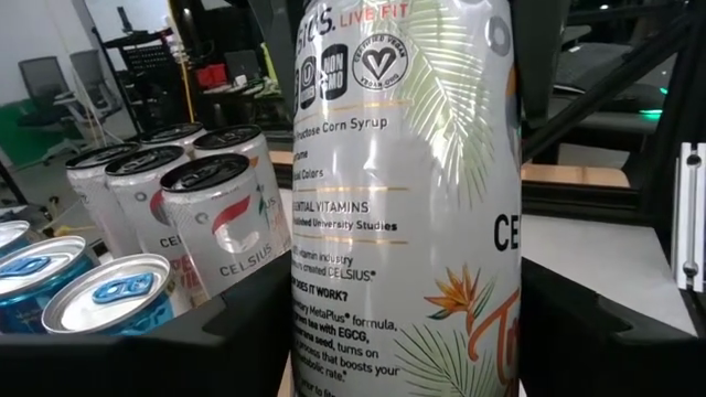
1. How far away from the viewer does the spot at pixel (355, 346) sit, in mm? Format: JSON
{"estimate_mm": 70}
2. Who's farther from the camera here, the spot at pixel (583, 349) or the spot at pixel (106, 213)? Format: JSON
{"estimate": "spot at pixel (106, 213)"}
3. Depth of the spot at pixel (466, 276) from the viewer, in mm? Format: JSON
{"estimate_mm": 68}
